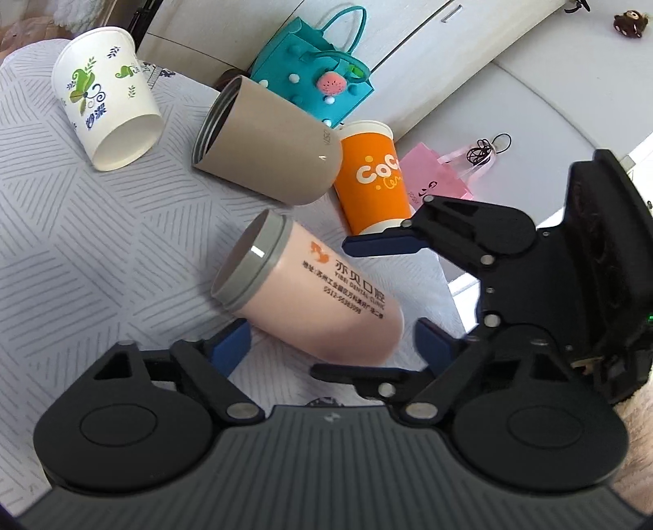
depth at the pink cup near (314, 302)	14.4 centimeters
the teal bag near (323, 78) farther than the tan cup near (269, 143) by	47.8 centimeters
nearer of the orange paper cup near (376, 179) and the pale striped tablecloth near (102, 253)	the pale striped tablecloth
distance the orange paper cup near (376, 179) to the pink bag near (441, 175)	77.3 centimeters
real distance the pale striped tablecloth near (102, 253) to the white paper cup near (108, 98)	8.5 centimeters
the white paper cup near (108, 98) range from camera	11.7 centimeters
